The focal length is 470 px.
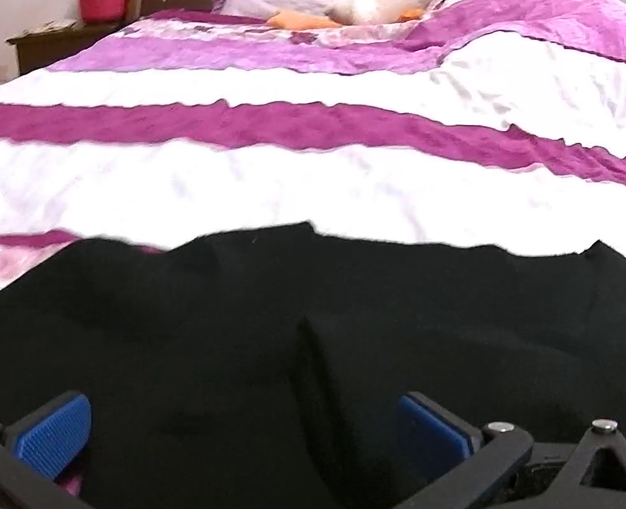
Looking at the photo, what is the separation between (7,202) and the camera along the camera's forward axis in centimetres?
35.4

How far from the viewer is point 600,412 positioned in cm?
21.7

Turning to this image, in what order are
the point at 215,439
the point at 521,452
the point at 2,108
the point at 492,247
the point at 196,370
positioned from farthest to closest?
the point at 2,108 > the point at 492,247 > the point at 196,370 > the point at 215,439 > the point at 521,452

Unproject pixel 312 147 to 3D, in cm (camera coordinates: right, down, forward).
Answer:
(0.1, -11.5, 50.1)

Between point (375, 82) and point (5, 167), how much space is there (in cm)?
56.6

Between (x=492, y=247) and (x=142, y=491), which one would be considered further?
(x=492, y=247)

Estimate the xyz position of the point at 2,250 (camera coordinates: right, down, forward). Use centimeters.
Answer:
(-22.3, -0.6, 29.0)

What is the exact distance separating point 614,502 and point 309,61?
40.99 inches

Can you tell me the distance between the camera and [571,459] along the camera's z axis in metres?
0.077

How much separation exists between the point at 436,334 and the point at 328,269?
8.2cm

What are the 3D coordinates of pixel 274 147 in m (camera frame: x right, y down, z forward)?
(-0.038, -0.113, 0.490)

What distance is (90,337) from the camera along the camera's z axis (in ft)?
0.701

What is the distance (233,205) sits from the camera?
0.373m

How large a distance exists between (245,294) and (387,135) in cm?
35.2

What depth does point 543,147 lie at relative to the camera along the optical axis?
60.3 centimetres

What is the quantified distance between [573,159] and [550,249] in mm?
302

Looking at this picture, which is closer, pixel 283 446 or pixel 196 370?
pixel 283 446

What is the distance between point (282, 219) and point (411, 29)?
1028 millimetres

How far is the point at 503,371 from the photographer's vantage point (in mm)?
240

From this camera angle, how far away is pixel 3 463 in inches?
2.60

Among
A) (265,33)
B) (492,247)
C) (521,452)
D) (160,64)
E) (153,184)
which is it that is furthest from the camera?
(265,33)

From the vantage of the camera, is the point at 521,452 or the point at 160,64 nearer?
the point at 521,452

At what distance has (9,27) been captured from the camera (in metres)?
1.826
